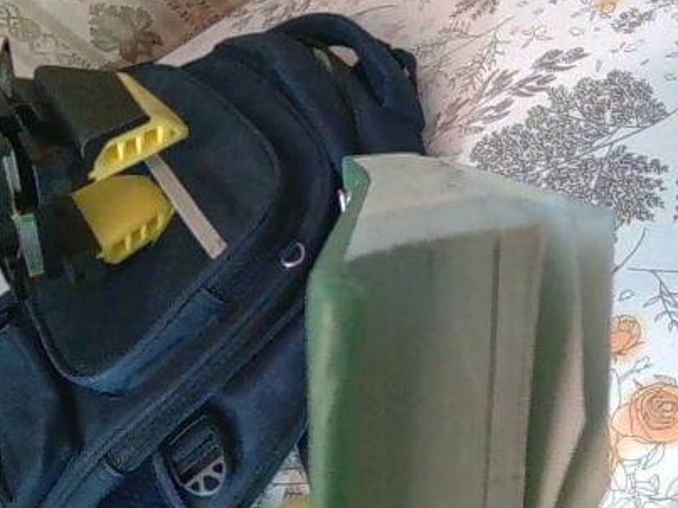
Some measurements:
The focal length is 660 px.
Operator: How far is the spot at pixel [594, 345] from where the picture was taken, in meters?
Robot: 0.060 meters.
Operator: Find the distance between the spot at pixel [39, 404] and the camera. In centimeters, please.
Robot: 34.8 centimeters or so.
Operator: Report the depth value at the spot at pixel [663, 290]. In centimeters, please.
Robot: About 29.0 centimeters.
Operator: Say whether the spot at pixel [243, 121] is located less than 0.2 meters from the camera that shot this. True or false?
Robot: False
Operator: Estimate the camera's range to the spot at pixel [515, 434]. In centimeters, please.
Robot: The camera is 5.4 centimeters from the spot at pixel [515, 434].
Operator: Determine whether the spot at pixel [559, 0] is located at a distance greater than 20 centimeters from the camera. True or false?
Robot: True
